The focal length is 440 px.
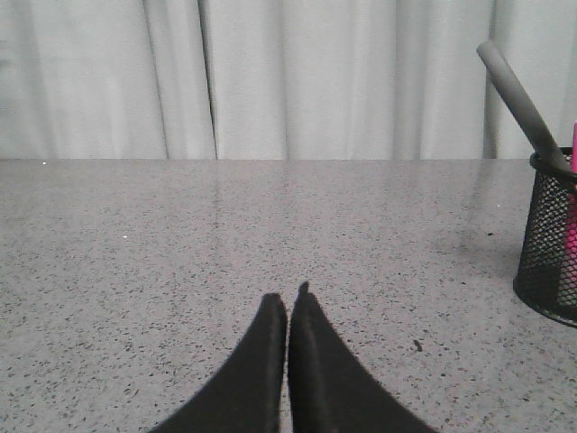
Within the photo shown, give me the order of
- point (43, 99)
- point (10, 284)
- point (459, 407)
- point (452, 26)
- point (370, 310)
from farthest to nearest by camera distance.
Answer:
point (43, 99), point (452, 26), point (10, 284), point (370, 310), point (459, 407)

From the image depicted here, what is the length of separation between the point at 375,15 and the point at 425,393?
50.1 cm

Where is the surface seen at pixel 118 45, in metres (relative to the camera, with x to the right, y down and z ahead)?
(-0.234, -0.210, 0.615)

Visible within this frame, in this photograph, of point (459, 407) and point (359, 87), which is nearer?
point (459, 407)

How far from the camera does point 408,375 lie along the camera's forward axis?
0.242 meters

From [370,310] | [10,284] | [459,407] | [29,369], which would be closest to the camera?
[459,407]

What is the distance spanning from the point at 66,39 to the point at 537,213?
619mm

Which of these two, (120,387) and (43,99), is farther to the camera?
(43,99)

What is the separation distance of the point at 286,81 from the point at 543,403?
531 millimetres

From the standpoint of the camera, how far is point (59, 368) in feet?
0.817

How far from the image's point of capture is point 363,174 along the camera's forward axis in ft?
1.946

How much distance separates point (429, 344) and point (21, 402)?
0.732 ft

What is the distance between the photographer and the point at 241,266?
35.6 cm

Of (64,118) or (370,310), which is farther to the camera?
(64,118)

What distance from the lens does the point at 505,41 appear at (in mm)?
635

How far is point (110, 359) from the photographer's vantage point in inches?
10.05

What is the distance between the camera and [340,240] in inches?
15.76

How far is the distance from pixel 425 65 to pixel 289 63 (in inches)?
7.65

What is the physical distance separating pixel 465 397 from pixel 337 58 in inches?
20.06

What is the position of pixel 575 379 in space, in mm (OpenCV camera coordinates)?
(153, 96, 239)

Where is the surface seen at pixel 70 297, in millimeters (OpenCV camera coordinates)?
(-154, 70, 316)

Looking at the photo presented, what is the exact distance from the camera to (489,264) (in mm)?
358

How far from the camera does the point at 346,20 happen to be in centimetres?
61.8
